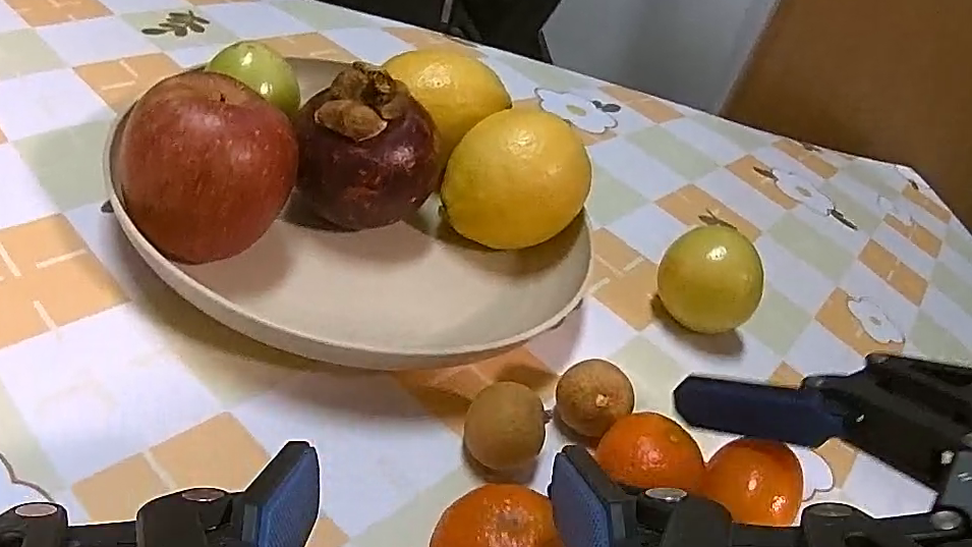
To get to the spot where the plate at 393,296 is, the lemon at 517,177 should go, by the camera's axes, 4.6 cm left, 4.4 cm down and 1.1 cm back.
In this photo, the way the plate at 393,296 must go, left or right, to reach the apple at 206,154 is left.
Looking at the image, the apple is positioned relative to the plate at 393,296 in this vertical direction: up.
